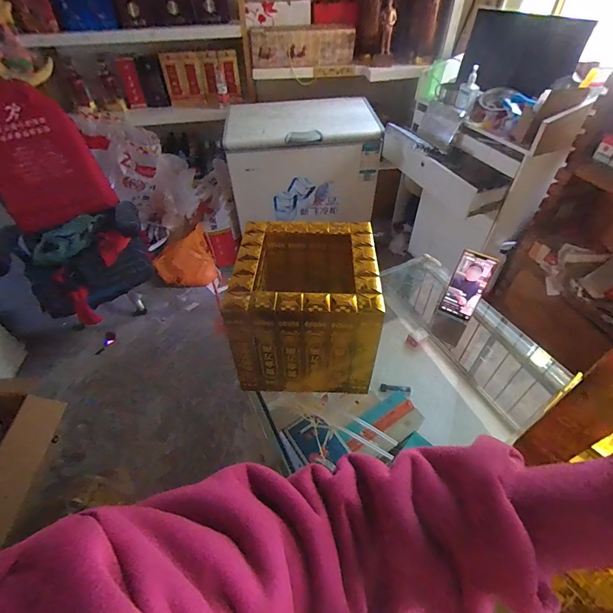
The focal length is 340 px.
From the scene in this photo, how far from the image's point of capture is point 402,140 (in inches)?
59.29

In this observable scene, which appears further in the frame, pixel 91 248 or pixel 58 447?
pixel 91 248

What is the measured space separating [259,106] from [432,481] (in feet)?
5.23

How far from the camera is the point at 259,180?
1.69m

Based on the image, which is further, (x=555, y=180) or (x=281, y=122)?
(x=281, y=122)

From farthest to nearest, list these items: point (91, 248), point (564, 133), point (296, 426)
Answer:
point (91, 248) → point (564, 133) → point (296, 426)

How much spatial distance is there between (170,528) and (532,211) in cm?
167.7

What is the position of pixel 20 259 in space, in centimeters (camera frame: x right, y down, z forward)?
(-117.5, -19.4, 141.4)

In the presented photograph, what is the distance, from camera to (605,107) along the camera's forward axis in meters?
1.12

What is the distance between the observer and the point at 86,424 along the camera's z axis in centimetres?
138.5

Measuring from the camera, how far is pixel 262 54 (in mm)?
1647

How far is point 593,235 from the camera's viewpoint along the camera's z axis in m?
1.41

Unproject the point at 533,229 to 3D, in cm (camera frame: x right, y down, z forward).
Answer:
(97.0, -32.9, 147.1)

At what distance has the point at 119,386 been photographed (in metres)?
1.55

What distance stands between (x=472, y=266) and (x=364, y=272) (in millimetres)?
305

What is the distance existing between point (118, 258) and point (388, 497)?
5.433 ft

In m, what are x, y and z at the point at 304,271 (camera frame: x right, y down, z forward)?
(-0.005, -0.070, 0.682)

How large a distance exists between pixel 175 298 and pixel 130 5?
126.4 cm

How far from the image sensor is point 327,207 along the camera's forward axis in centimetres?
177.8

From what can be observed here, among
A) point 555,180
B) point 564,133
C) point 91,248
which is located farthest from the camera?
point 91,248

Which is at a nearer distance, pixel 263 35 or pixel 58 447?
pixel 58 447

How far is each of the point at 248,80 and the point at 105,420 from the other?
173.8 centimetres

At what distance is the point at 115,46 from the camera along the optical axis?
4.822 feet
